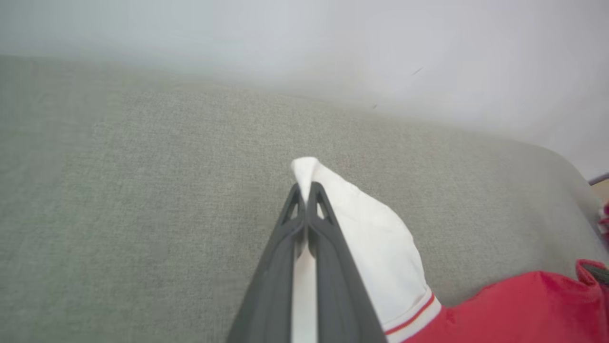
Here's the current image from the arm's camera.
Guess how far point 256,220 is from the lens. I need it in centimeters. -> 17.1 cm
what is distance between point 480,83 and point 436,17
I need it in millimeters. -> 203 mm
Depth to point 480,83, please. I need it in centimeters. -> 45.3 cm
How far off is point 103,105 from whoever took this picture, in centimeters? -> 19.5 cm
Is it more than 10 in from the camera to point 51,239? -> Nope
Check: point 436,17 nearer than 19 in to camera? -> Yep
